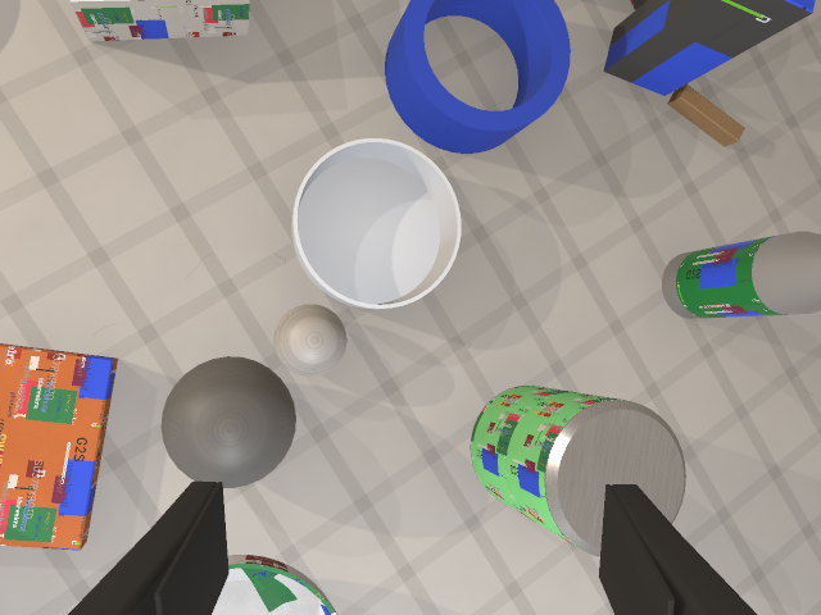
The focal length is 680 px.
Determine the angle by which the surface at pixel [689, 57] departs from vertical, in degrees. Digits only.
0

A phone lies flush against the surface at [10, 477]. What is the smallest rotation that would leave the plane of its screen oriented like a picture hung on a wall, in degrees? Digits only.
90

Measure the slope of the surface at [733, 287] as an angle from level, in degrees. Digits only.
90

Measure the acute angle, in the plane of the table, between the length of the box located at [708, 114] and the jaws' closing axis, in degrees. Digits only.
30

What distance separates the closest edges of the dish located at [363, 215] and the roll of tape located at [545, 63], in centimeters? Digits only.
2

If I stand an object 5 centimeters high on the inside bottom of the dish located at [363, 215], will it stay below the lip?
No.

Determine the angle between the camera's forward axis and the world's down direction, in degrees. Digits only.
15

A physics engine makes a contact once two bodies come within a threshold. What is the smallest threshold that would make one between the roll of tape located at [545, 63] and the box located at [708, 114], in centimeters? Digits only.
10

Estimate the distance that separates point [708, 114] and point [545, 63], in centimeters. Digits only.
13

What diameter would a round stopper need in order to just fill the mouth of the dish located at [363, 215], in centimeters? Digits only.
9

